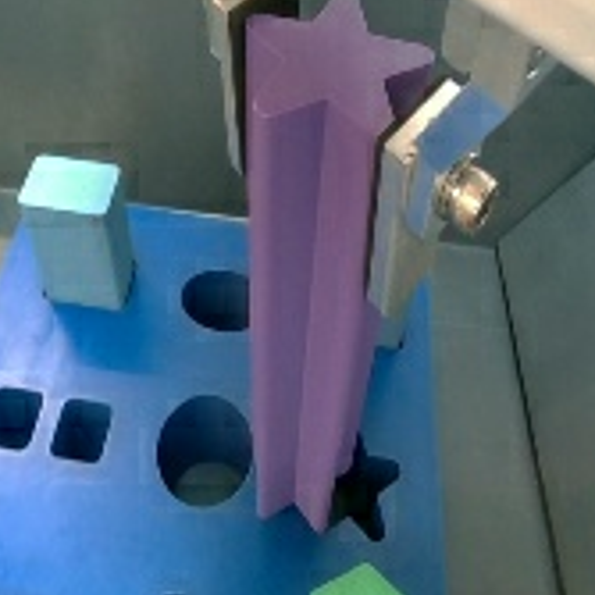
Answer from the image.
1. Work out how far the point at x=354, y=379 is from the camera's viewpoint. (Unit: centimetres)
It's about 16.7 centimetres away.
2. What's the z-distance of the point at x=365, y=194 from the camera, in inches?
Somewhere near 4.8 inches.
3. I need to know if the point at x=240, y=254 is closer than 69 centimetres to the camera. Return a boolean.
true
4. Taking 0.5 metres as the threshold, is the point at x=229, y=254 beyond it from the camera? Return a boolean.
false
